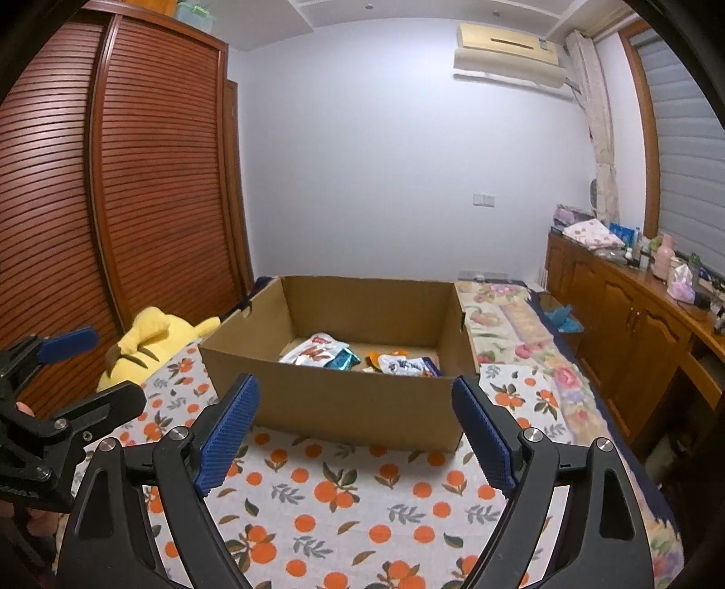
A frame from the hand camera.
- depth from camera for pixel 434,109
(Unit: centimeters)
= 163.1
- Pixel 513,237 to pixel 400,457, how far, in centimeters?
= 212.0
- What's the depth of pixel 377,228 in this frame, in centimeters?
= 210.1
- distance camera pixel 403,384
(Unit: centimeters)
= 24.1
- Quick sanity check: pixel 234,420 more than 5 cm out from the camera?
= Yes
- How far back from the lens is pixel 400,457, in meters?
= 0.281
